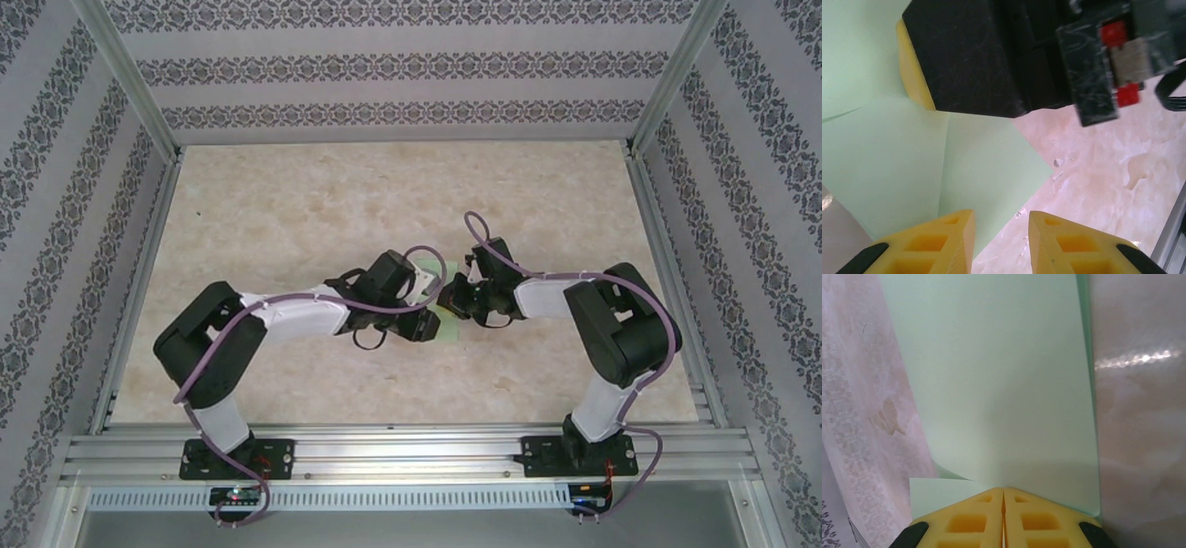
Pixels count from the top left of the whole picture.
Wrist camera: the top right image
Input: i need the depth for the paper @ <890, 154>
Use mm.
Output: The camera is 111 mm from the paper @ <890, 154>.
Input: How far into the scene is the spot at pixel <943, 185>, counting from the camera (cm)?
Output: About 12.3 cm from the camera.
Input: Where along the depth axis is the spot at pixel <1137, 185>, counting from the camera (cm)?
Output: I'd estimate 21.0 cm.
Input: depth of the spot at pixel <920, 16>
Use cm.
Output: 7.5 cm.
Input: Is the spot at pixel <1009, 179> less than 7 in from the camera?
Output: Yes.
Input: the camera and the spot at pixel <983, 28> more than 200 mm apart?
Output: No.
